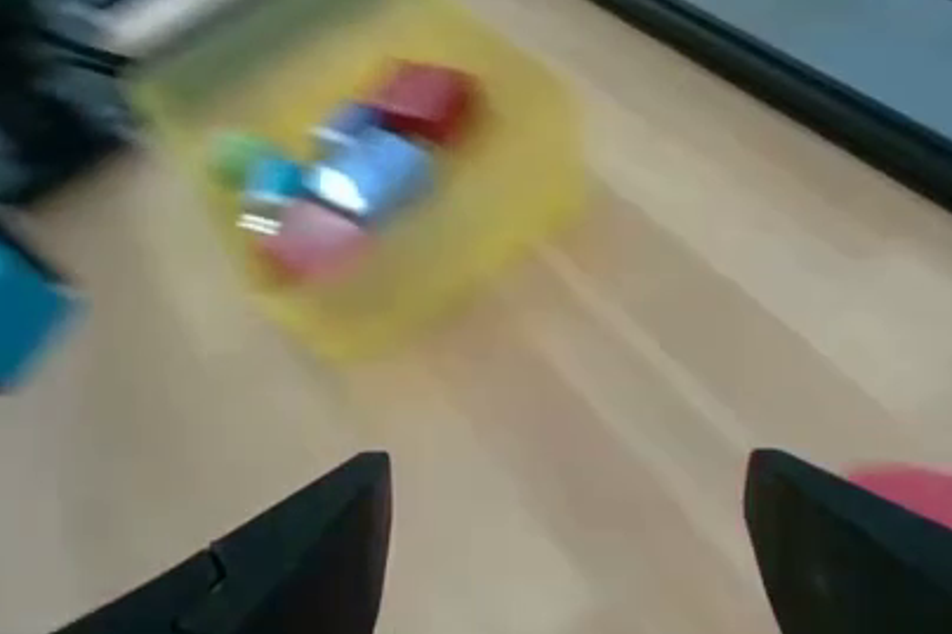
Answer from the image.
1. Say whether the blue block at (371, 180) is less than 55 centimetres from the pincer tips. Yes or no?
yes
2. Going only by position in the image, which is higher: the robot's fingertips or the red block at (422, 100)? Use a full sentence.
The red block at (422, 100) is higher in the image.
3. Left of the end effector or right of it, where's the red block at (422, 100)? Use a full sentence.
Horizontally, the red block at (422, 100) is offset from the gripper to the left.
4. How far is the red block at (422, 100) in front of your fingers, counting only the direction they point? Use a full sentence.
The remaining forward travel before the fingers are even with the red block at (422, 100) is 38.5 centimetres.
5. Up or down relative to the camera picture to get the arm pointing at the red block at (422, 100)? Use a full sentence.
The gripper, to aim squarely at the red block at (422, 100), must move in the image up.
